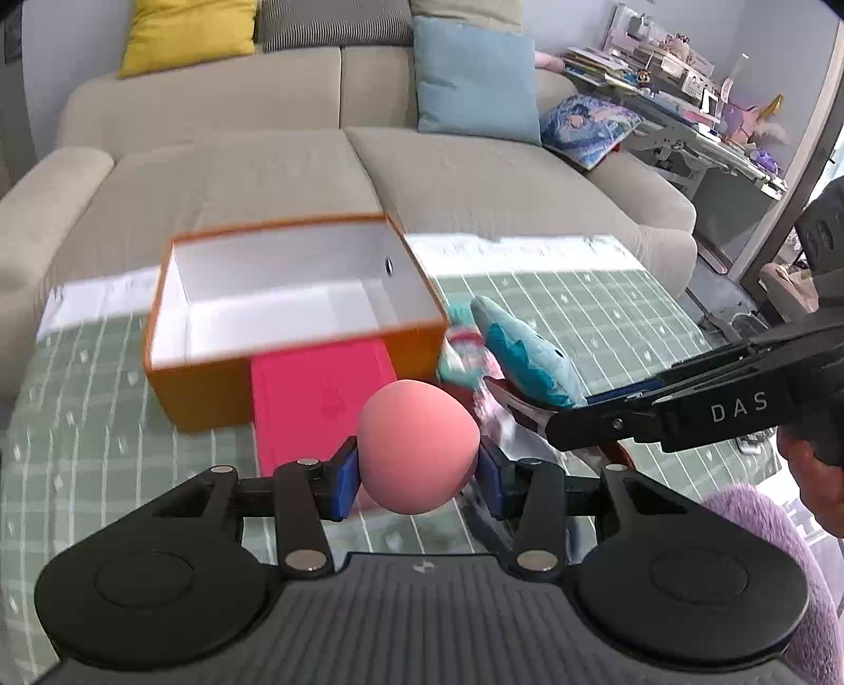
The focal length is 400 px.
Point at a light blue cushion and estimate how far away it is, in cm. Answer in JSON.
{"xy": [475, 85], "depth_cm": 98.0}
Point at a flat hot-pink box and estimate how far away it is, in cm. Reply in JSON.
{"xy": [316, 400], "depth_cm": 29.0}
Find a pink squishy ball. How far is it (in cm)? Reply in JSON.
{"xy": [419, 446], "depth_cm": 12.3}
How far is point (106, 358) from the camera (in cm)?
39.1
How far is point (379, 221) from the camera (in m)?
0.485
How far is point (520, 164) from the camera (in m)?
0.973
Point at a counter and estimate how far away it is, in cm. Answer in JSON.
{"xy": [106, 500], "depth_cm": 28.6}
